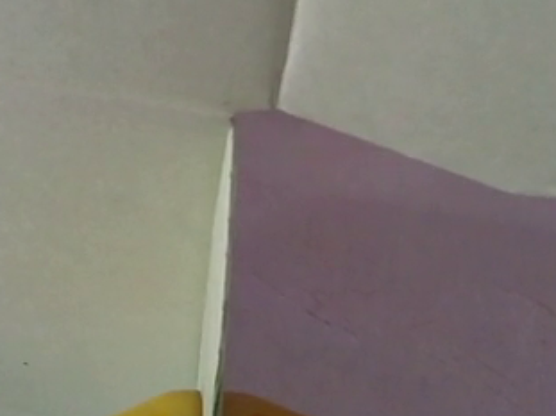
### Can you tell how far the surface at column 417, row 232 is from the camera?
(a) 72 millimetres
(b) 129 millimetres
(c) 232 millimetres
c

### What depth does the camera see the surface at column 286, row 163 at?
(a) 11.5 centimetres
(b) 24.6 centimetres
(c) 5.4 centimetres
b

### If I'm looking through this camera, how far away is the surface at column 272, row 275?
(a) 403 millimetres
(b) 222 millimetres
b

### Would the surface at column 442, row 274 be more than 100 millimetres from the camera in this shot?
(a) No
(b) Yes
b

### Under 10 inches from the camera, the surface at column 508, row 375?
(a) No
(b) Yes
b

